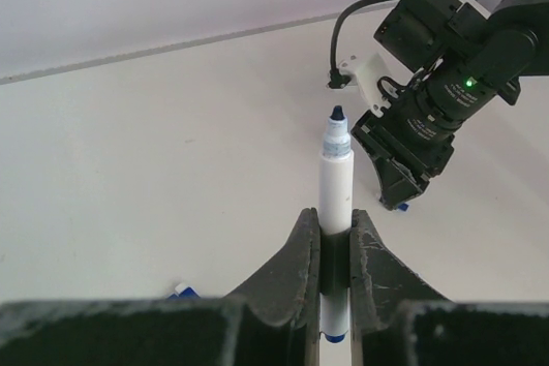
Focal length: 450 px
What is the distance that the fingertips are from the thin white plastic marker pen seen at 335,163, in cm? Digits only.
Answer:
4.0
